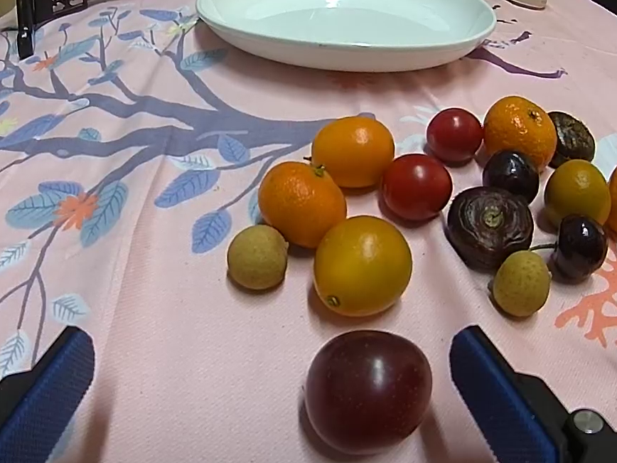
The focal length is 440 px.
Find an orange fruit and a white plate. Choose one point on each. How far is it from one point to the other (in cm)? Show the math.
Orange fruit: pixel (298, 197), depth ≈ 17.1 cm
White plate: pixel (326, 17), depth ≈ 37.5 cm
Difference across the image ≈ 17.4 cm
Depth difference = 37.5 − 17.1 = 20.4 cm
Straight-line distance = √(difference across the image² + depth difference²) = √(17.4² + 20.4²) = 26.8 cm
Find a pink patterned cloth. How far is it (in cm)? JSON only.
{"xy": [82, 184], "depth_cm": 22.7}
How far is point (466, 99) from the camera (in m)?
0.273
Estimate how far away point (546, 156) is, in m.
0.200
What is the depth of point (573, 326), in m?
0.147
